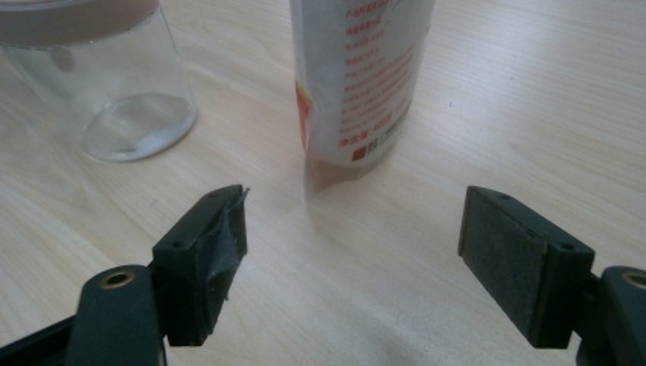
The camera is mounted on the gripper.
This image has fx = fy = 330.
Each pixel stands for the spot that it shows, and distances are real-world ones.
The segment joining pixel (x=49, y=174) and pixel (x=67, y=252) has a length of 66 mm.
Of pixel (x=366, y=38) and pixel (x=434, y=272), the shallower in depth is pixel (x=366, y=38).
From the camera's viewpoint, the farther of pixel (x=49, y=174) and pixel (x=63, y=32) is pixel (x=49, y=174).
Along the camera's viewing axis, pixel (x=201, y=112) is 238 mm out.
